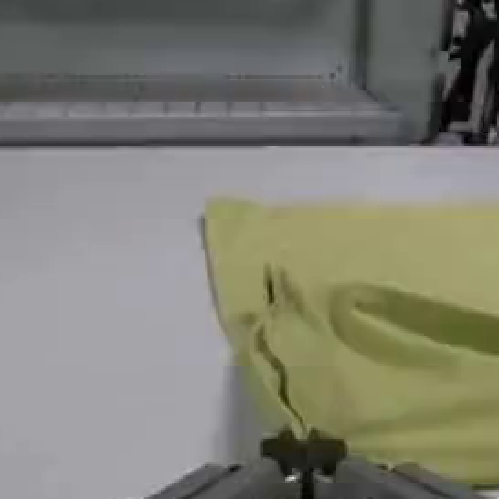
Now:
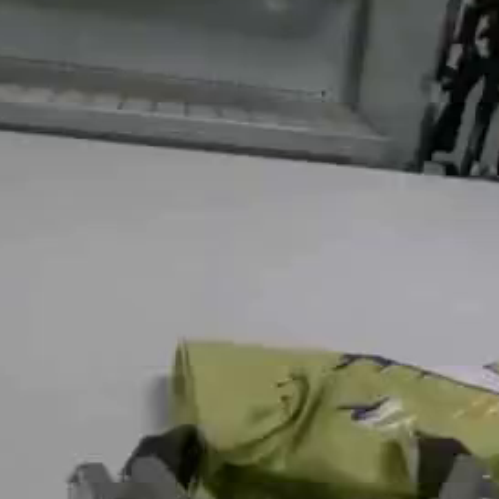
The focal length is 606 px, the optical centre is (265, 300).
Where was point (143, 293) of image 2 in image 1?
[164, 290]
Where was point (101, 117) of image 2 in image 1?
[115, 124]
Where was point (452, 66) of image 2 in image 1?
[459, 34]
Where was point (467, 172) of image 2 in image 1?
[484, 140]
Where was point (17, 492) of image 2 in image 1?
[59, 482]
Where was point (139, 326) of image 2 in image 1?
[162, 321]
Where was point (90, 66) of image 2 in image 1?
[100, 74]
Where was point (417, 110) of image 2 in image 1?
[426, 82]
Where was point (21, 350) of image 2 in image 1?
[53, 353]
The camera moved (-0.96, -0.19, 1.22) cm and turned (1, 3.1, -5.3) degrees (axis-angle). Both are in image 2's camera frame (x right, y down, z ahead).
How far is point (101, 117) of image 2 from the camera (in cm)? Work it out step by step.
In image 1: (115, 124)
Lens distortion: small
With the camera's turn undone = (115, 124) rotated by (-1, -3.1, 5.3) degrees = (97, 118)
Shift in x = 97 − 101 = -4 px, too small to triangulate
Estimated depth ≈ 99.5 cm
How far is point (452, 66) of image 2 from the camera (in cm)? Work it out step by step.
In image 1: (459, 34)
Lens distortion: small
With the camera's turn undone = (459, 34) rotated by (-1, -3.1, 5.3) degrees = (445, 68)
Shift in x = 445 − 452 = -7 px, too small to triangulate
Estimated depth ≈ 131.3 cm
